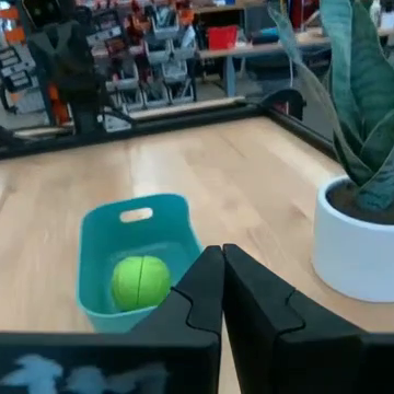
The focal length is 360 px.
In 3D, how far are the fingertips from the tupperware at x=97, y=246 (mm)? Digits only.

260

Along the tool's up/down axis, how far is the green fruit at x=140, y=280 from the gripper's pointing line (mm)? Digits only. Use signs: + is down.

108

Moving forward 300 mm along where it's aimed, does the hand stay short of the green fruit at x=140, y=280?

Nope.

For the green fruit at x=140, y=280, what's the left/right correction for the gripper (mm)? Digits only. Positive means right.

-48

